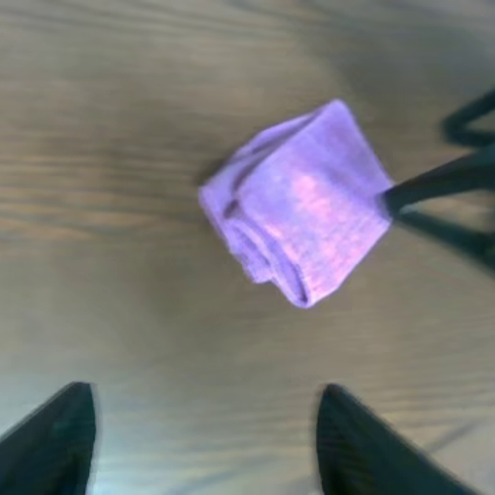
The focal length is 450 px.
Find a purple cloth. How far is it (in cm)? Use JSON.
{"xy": [294, 208], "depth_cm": 33.9}
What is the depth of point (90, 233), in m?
0.344
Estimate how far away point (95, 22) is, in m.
0.398
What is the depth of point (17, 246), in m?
0.331
